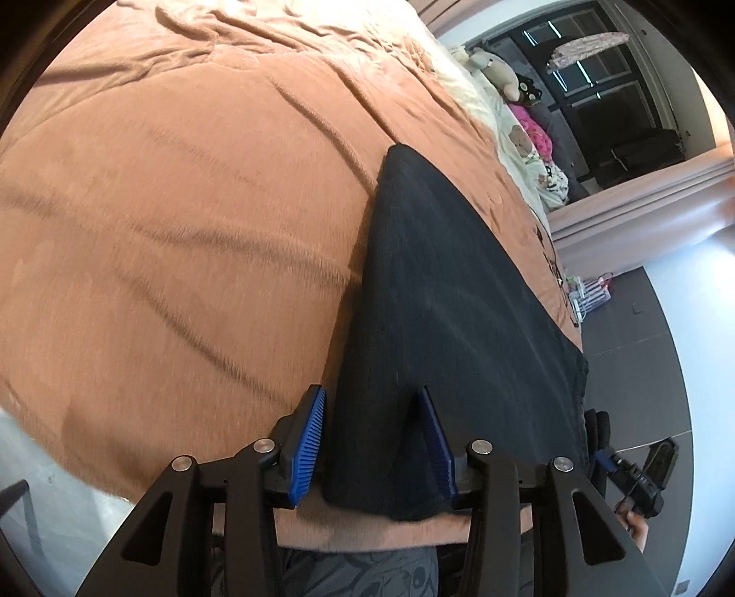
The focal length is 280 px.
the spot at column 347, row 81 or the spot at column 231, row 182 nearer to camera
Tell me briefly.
The spot at column 231, row 182 is nearer the lens.

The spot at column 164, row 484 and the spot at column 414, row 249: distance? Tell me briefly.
The distance is about 166 mm.

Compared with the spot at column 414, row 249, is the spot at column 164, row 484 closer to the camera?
Yep.

